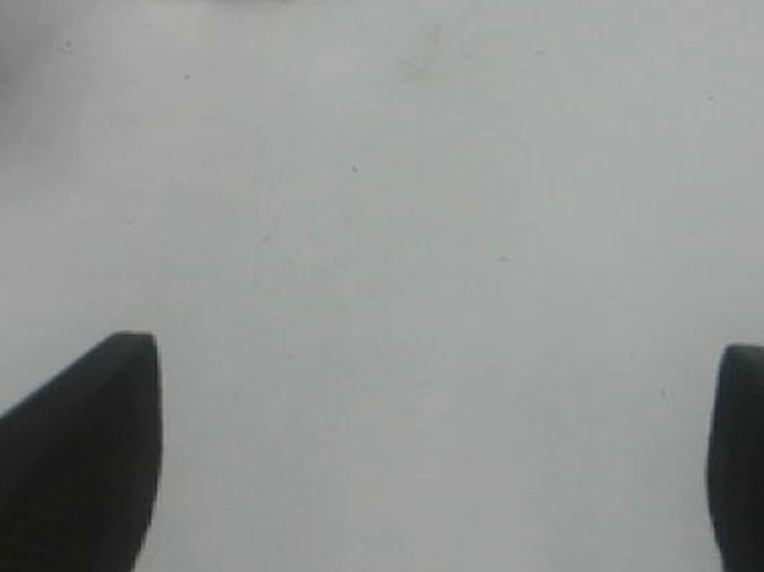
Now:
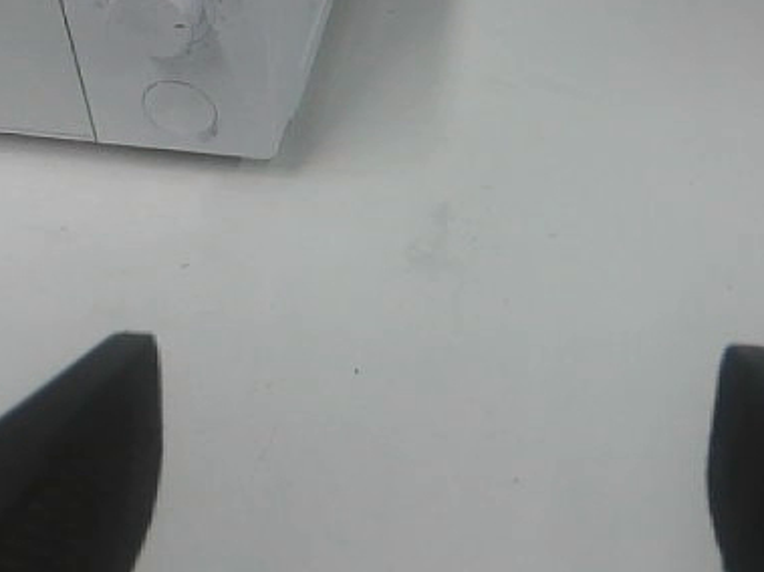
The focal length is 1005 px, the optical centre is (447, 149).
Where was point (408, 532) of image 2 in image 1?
[402, 304]
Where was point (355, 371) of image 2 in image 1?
[352, 170]
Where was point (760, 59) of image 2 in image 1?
out of view
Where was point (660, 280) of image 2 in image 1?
[644, 93]
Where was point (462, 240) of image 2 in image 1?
[454, 57]
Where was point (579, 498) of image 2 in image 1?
[562, 276]
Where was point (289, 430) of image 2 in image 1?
[290, 219]
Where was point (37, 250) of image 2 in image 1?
[42, 63]
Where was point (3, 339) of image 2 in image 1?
[14, 140]
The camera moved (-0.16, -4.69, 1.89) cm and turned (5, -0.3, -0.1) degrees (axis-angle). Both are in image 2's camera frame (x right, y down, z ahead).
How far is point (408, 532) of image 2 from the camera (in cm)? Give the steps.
In image 1: (402, 304)
Lens distortion: small
Without the rotation = (402, 304) rotated by (-5, 0.3, 0.1) degrees = (406, 395)
Disparity in y = 395 - 532 = -137 px
Pixels from centre = 395 - 149 = 246 px
Depth = (focal length * move down - pixels from centre * move ahead) / disparity = (1005 * (-4.69) - 246 * 1.89) / (-137) = (-4713.45 - 464.94) / (-137) = -5178.39 / (-137) = 37.8 cm
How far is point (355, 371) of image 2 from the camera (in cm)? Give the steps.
In image 1: (352, 170)
Lens distortion: small
Without the rotation = (352, 170) rotated by (-5, 0.3, 0.1) degrees = (357, 258)
Disparity in y = 258 - 371 = -113 px
Pixels from centre = 258 - 149 = 109 px
Depth = (focal length * move down - pixels from centre * move ahead) / disparity = (1005 * (-4.69) - 109 * 1.89) / (-113) = (-4713.45 - 206.01) / (-113) = -4919.46 / (-113) = 43.5 cm
